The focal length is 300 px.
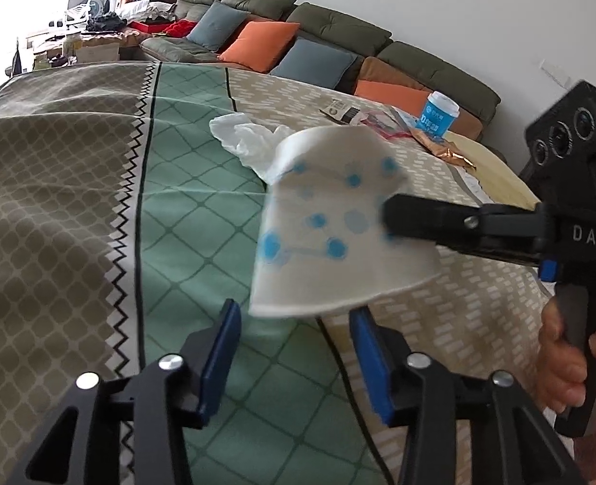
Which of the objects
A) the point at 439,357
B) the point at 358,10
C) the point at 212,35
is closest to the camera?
the point at 439,357

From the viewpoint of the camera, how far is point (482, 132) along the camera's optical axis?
1.23 metres

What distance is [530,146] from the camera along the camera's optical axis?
162 mm

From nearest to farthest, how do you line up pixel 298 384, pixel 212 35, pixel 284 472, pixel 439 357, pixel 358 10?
1. pixel 284 472
2. pixel 298 384
3. pixel 439 357
4. pixel 358 10
5. pixel 212 35

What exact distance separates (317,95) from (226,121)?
0.20 meters

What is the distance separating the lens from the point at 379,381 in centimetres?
7.7

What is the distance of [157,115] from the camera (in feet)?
0.69

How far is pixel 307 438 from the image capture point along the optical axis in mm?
100

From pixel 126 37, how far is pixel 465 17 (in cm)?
224.7

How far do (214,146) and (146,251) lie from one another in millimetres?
118

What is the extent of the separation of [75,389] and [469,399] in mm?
109

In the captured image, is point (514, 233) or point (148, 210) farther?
point (148, 210)

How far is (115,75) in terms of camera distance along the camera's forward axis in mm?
242

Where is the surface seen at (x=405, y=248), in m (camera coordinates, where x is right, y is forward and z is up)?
(0.050, 0.132, -0.003)

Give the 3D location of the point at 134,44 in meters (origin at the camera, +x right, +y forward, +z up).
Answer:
(-1.192, 1.546, 1.418)

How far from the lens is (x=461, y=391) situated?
0.07m

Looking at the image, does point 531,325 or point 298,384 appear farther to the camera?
point 531,325

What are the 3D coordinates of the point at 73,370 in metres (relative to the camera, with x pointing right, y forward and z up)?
(-0.089, 0.085, -0.052)

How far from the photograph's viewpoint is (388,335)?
0.300ft

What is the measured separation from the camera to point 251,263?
0.15 metres

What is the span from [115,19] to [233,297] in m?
2.84

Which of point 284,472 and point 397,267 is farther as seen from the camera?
point 397,267

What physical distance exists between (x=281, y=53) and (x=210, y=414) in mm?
1813
